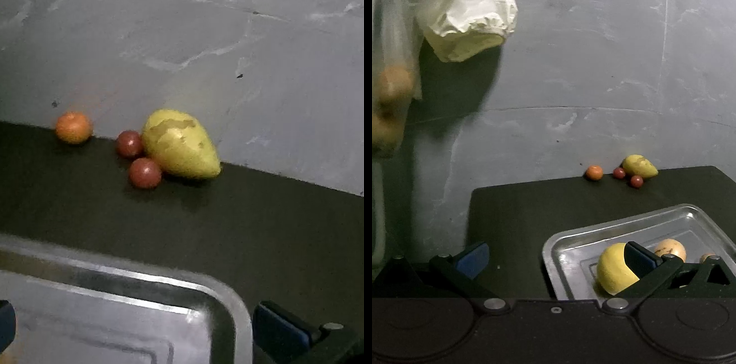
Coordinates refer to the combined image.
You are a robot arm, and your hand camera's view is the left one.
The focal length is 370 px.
Hey, how wide's the small orange fruit located at (73,128) in mm? Roughly is fine. Answer in a sentence.
My estimate is 34 mm.

Any idea how far the small orange fruit located at (73,128) is from the metal tray located at (223,298) in mm? Roughly is fine. Tell me briefly.
Looks like 191 mm.

Estimate depth: the metal tray located at (223,298). Use mm. Roughly is fine. Tell me briefly.
208 mm, roughly.

